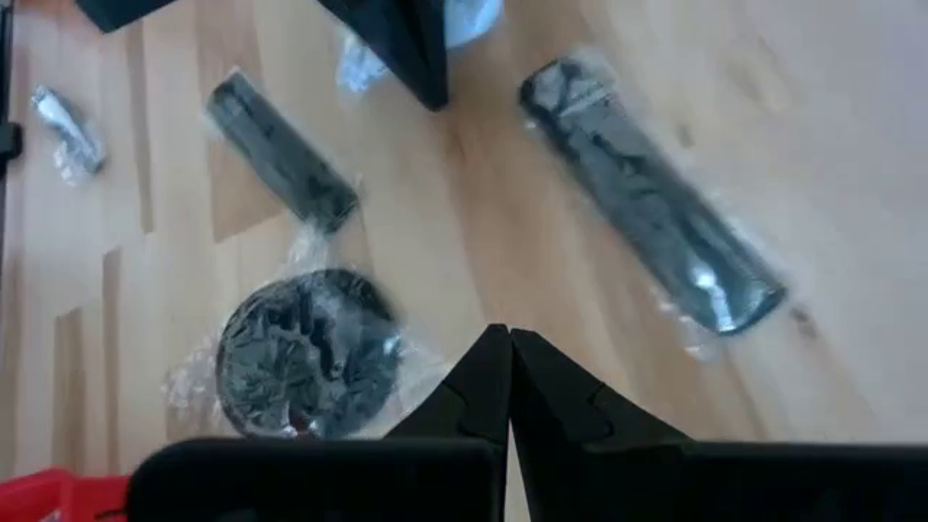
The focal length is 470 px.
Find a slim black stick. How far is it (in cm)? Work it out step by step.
Pixel: (279, 151)
Edges: (258, 176), (301, 135)
Apparent size = √((301 - 258)² + (176 - 135)²) = 59 px
True size ≈ 3.2 cm
Distance from the camera = focal length × true size / apparent size = 470 × 3.2 / 59 = 25.5 cm
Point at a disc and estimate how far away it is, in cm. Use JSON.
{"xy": [306, 353], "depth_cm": 20.5}
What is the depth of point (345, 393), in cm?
19.6
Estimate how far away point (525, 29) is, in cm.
20.8
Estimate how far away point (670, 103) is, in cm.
17.9
